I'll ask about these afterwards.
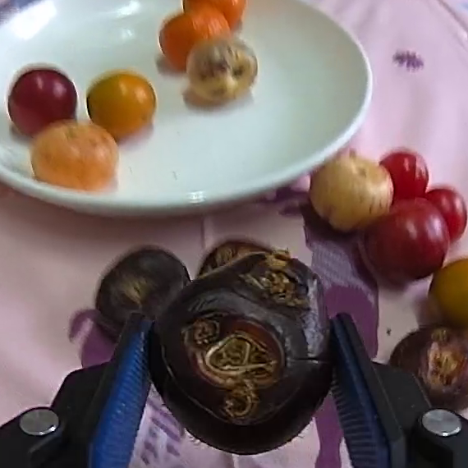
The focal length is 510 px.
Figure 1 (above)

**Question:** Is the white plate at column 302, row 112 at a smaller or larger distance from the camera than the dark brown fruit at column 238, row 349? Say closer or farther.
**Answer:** farther

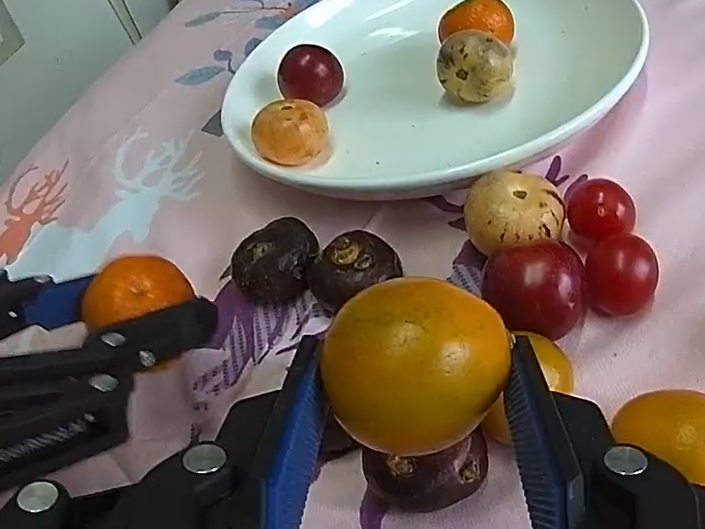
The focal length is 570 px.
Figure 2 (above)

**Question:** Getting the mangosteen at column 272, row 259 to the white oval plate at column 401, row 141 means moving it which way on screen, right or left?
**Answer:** right

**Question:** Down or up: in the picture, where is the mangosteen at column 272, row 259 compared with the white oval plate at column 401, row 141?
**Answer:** down

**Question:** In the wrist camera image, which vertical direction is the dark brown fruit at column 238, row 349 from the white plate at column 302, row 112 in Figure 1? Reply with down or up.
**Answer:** down

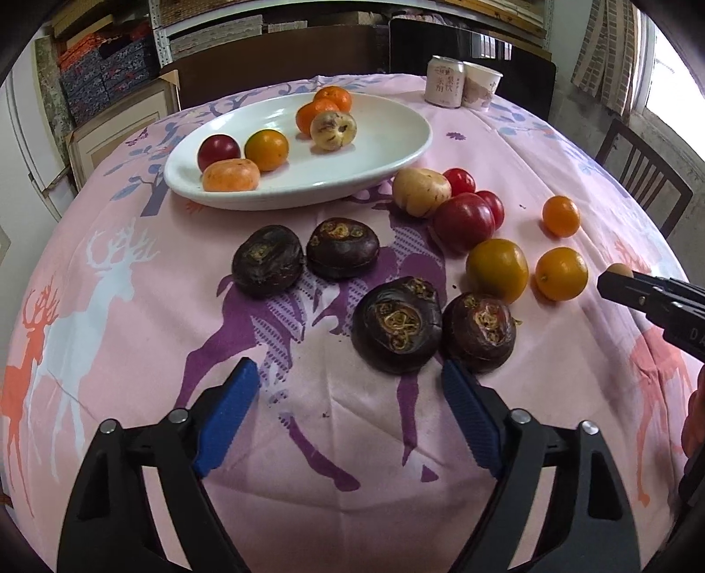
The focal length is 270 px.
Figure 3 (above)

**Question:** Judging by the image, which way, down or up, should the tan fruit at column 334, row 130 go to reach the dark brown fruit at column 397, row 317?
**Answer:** down

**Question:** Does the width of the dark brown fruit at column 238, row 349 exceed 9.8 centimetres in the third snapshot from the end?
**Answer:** no

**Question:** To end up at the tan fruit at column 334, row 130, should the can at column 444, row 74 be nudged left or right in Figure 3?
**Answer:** left

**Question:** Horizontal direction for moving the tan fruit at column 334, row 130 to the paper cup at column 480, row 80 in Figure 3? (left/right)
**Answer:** right

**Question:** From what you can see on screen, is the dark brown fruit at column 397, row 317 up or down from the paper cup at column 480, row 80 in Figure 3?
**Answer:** down

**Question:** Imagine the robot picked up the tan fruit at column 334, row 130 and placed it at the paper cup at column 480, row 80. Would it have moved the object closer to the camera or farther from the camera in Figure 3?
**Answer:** farther

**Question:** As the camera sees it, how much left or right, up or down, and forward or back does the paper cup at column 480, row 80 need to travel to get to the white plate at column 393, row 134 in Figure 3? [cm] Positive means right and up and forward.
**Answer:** [-17.4, -18.6, -6.2]

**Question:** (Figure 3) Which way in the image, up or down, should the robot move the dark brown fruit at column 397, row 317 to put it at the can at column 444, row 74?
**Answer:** up

